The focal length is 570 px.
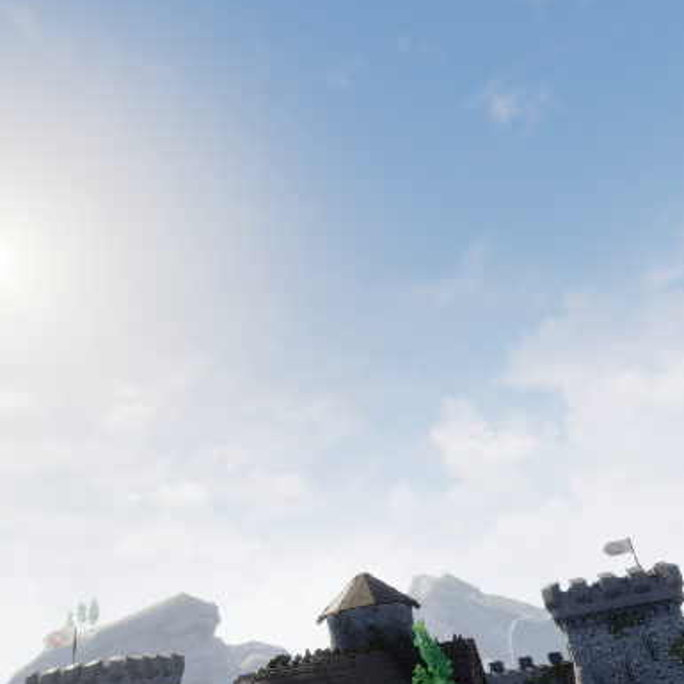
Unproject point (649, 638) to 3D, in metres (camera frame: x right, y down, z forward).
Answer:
(26.95, 26.41, 47.87)

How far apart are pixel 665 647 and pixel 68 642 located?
185 ft

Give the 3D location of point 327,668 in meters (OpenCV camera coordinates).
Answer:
(-0.61, 13.63, 21.97)

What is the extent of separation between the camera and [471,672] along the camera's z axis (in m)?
29.7

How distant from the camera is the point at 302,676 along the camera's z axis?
22136 millimetres

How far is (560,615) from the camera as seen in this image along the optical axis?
50414 mm

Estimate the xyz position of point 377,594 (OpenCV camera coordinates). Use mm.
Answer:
(2171, 15954, 33809)

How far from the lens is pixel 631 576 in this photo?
4983cm

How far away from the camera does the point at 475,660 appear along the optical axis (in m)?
32.4

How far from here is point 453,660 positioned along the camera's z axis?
30698 millimetres

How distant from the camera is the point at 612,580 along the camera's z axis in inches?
1974

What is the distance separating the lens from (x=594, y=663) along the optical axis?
4830cm

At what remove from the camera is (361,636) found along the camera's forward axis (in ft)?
105
